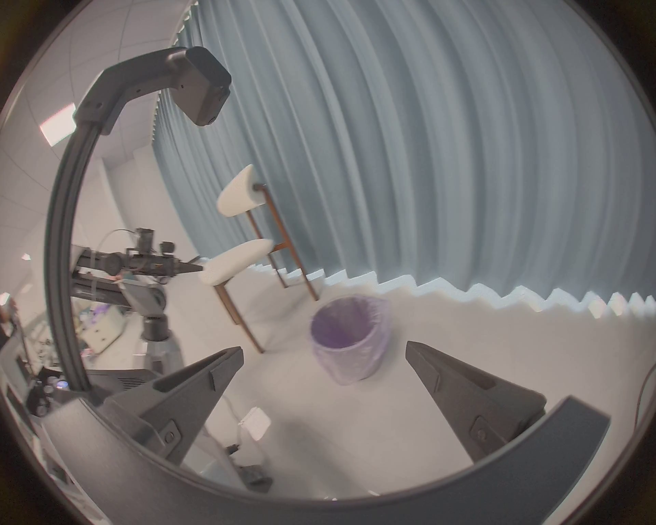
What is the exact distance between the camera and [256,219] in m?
1.211

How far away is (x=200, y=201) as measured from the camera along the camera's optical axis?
65.27 inches

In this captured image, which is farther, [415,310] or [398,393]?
[415,310]

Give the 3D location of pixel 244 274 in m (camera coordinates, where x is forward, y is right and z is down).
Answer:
(1.717, -0.847, 0.119)

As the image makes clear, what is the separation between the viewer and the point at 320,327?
570 mm

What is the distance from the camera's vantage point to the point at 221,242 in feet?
6.272

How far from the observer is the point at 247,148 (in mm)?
973

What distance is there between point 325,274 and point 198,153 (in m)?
1.624

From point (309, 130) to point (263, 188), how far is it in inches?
13.52

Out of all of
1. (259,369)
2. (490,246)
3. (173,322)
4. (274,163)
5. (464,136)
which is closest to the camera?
(464,136)

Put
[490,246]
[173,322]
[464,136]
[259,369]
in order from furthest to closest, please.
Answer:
[173,322] > [259,369] > [490,246] > [464,136]

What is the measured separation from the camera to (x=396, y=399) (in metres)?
0.453

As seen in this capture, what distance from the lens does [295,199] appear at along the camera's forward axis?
954 millimetres

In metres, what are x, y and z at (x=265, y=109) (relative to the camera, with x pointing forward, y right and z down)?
(0.730, -0.326, -0.815)

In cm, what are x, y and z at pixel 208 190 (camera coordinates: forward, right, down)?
(147.2, -117.6, -71.7)

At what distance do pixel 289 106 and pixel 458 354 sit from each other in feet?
4.341

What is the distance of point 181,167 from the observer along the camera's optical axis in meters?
1.514

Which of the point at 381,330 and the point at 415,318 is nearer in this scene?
the point at 381,330

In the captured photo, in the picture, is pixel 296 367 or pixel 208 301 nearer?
pixel 296 367

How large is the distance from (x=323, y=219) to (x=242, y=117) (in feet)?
2.874

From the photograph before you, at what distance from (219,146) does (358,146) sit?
3.801 feet

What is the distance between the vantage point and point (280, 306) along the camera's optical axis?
1.083m

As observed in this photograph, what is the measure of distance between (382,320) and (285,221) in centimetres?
88.4
